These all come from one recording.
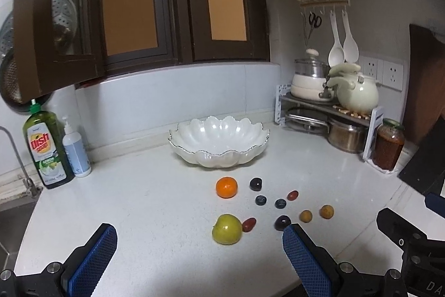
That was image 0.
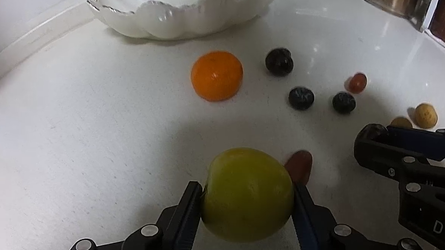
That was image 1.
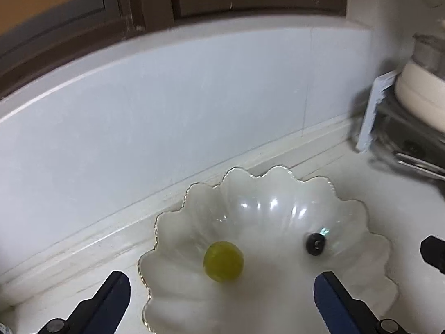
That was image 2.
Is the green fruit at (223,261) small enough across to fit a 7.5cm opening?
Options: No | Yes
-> Yes
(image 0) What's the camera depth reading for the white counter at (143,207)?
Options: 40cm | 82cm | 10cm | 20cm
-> 40cm
